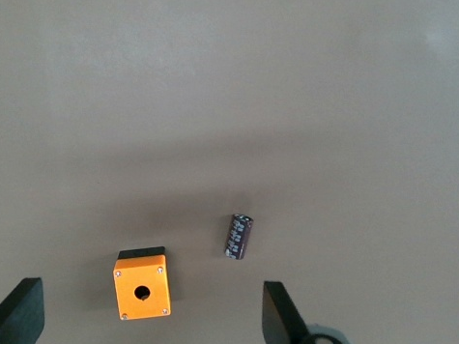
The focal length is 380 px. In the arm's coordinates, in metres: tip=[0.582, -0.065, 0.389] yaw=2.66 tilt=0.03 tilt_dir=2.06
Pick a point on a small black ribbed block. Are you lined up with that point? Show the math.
Small black ribbed block: pixel (240, 237)
Going straight down, the gripper lands at: (164, 159)
Offset right in the image ≈ 0.110 m
Offset up in the image ≈ -0.114 m
Image right, in the arm's axes = (cos(yaw), sin(yaw)) = (cos(2.66), sin(2.66)) = (-0.886, 0.463)
Image up, in the arm's axes = (-sin(yaw), cos(yaw)) = (-0.463, -0.886)
Move = offset right × image right + offset up × image up = 0.110 × (-0.886, 0.463) + (-0.114) × (-0.463, -0.886) = (-0.045, 0.152) m
Target = tip + move = (0.582, -0.065) + (-0.045, 0.152) = (0.537, 0.087) m
Length of the move = √((-0.045)² + 0.152²) = 0.159 m
Lined up (within 0.02 m)? 0.159 ≥ 0.02, so no
